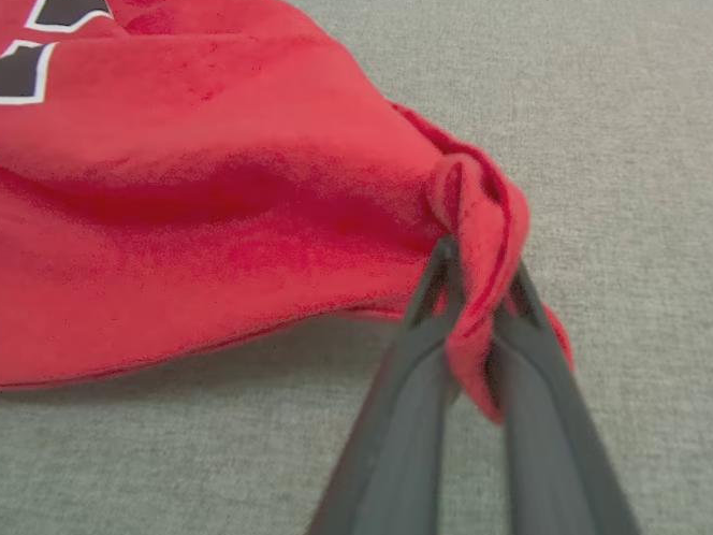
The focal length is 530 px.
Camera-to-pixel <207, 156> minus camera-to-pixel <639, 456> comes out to 22 mm.
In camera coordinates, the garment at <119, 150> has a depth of 155 mm.
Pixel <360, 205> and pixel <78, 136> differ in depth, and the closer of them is pixel <360, 205>.
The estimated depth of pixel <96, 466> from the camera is 146 mm.
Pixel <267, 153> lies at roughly 138 mm from the camera.
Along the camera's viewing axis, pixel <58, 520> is 141 mm out.
